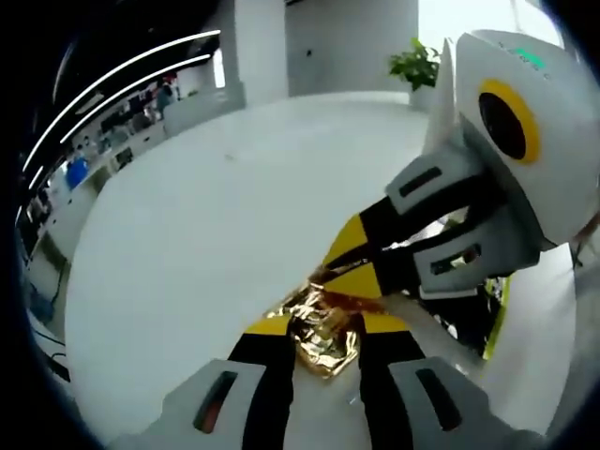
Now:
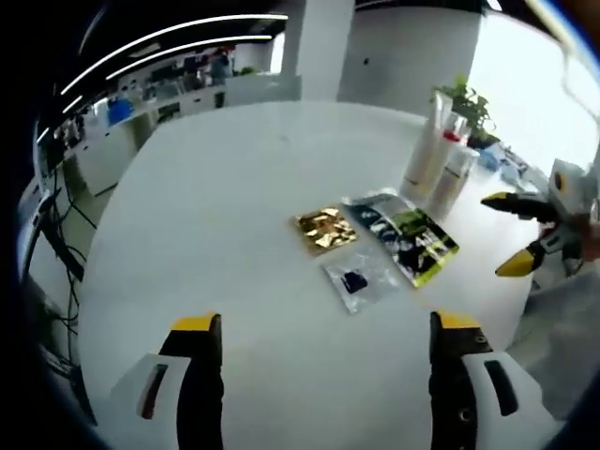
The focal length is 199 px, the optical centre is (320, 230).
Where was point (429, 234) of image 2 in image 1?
hidden
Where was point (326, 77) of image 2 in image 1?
[272, 78]
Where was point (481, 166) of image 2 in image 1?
hidden
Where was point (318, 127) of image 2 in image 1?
[271, 130]
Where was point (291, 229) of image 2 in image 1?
hidden
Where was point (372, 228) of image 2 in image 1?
hidden
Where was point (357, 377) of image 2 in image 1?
out of view
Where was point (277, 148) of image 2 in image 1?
[222, 177]
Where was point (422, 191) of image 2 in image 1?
hidden
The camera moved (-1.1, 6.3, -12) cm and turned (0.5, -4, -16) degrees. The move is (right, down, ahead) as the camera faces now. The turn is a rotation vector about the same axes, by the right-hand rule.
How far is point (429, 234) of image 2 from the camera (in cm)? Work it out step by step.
In image 1: hidden, so can't triangulate
Estimated depth ~ 25.2 cm
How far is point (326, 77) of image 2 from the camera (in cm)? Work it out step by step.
In image 1: (272, 78)
Lens distortion: too large to triangulate
Estimated depth ~ 212.8 cm
